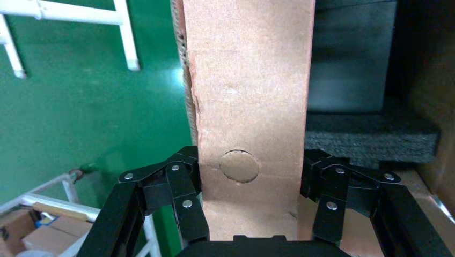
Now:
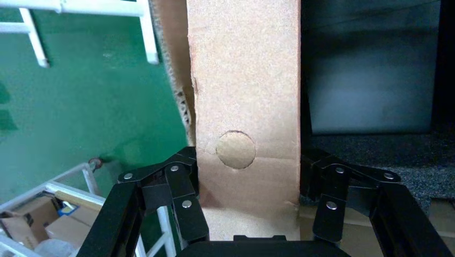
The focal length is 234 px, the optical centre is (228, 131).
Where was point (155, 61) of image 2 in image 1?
[136, 68]
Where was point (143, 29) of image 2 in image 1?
[123, 37]
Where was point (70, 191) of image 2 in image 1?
[50, 202]
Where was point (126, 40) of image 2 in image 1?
[106, 48]
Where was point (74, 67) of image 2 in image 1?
[53, 77]
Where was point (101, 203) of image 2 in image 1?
[83, 211]
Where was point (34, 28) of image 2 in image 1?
[11, 39]
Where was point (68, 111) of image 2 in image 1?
[47, 122]
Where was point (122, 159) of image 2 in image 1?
[104, 170]
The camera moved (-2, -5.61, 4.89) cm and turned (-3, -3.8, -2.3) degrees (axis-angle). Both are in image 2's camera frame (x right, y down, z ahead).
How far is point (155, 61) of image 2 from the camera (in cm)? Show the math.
In image 1: (136, 68)
Lens distortion: small
With the camera's turn undone = (136, 68) rotated by (3, 3.8, 2.3) degrees = (155, 53)
Parallax in y = 53 - 61 = -8 px, too small to triangulate
Depth by eye ≈ 112.3 cm
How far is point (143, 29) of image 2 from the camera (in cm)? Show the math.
In image 1: (123, 37)
Lens distortion: small
With the camera's turn undone = (123, 37) rotated by (3, 3.8, 2.3) degrees = (143, 21)
Parallax in y = 21 - 29 = -8 px, too small to triangulate
Depth by eye ≈ 105.2 cm
